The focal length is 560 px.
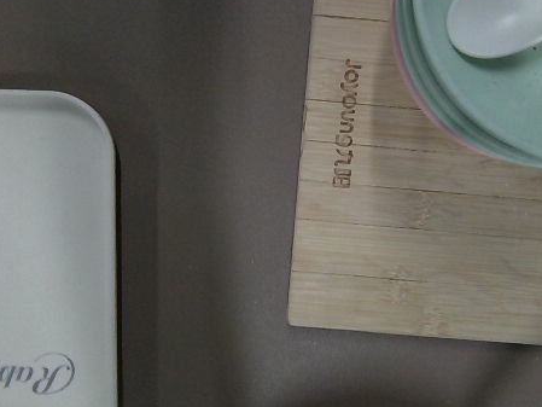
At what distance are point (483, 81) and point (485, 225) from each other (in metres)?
0.101

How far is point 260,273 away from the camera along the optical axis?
1.108ft

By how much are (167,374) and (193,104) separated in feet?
0.547

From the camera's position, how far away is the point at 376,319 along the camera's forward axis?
32.2 cm

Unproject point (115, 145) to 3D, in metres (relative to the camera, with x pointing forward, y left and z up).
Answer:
(0.330, 0.090, 0.034)

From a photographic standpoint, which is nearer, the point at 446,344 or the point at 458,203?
the point at 458,203

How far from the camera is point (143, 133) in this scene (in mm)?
329

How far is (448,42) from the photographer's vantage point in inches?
9.26

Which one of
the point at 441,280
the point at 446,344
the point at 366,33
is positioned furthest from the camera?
the point at 446,344

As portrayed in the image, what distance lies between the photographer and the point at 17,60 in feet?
1.070

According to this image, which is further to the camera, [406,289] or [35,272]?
[35,272]

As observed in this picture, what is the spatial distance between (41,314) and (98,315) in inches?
1.37

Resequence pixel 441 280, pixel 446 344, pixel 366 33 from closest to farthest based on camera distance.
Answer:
pixel 366 33, pixel 441 280, pixel 446 344

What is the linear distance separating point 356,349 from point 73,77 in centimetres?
23.2

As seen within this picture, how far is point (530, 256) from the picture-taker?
1.022ft

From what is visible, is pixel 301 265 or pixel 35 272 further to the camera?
pixel 35 272

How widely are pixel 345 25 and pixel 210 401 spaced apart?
239 mm

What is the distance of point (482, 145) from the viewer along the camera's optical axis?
8.72 inches

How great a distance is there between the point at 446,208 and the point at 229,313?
0.469ft

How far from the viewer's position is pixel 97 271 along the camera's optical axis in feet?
1.122

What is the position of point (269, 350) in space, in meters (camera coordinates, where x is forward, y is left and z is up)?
(0.345, 0.001, -0.091)

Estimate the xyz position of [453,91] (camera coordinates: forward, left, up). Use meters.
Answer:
(0.193, -0.064, 0.040)

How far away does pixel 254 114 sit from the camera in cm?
32.3
